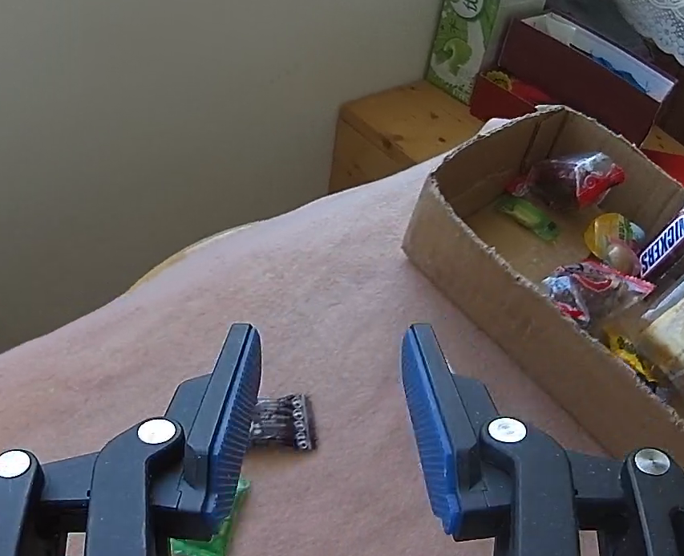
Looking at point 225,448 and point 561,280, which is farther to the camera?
point 561,280

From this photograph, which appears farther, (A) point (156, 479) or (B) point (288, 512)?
(B) point (288, 512)

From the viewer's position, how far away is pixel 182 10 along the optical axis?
0.514 metres

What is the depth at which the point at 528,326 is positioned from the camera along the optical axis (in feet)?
0.753

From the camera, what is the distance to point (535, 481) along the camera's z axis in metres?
0.069

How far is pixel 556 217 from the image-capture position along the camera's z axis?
0.324 m

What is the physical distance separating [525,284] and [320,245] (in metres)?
0.128

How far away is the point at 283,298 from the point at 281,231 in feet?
0.170

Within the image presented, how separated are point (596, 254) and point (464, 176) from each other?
4.22 inches

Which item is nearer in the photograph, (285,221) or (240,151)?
(285,221)

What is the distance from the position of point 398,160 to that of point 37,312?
25.34 inches

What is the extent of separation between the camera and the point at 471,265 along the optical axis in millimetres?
240

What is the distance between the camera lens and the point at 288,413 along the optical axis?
225mm

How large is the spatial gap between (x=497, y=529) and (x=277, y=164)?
2.652 feet

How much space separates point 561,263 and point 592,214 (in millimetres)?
65

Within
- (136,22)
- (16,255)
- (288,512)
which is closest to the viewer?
(288,512)

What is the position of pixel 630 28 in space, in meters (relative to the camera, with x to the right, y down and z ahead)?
(0.684, -0.554, 0.896)

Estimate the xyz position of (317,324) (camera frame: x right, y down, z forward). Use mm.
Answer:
(-13, 25, 262)

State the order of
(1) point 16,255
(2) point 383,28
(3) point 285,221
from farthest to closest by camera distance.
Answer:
(2) point 383,28, (1) point 16,255, (3) point 285,221

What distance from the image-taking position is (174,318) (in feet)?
0.829

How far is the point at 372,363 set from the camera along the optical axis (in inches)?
9.92

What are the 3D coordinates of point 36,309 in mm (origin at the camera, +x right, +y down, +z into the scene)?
(-483, 65, 677)

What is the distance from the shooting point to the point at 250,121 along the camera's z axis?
723 mm
